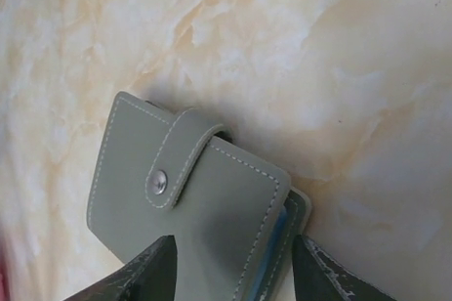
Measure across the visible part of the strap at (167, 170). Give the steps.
Actual size ≈ 4.3 cm
Opposite edges: (146, 200), (208, 116)
Size in pixels = sqrt((208 - 146)^2 + (200 - 116)^2) = 104 px
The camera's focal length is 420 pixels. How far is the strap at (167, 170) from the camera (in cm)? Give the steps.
Distance from the camera = focal length * actual size / size in pixels = 420 * 4.3 / 104 = 17.4 cm
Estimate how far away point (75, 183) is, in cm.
25.7
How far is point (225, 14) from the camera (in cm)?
17.3
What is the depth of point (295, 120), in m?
0.15
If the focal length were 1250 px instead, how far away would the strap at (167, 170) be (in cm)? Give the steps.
Distance from the camera = focal length * actual size / size in pixels = 1250 * 4.3 / 104 = 51.7 cm
